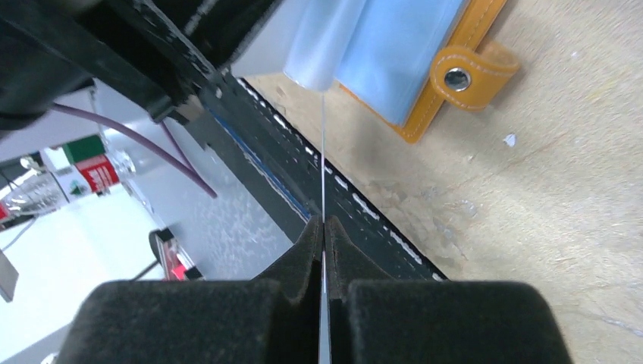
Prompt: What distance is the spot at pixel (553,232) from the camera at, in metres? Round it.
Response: 0.15 metres

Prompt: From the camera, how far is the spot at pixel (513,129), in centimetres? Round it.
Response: 14 centimetres

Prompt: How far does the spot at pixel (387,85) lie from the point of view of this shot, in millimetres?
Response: 166 millimetres

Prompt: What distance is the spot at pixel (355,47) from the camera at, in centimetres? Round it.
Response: 17 centimetres

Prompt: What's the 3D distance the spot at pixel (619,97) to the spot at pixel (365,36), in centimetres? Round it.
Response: 11 centimetres

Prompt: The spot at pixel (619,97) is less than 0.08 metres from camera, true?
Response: no

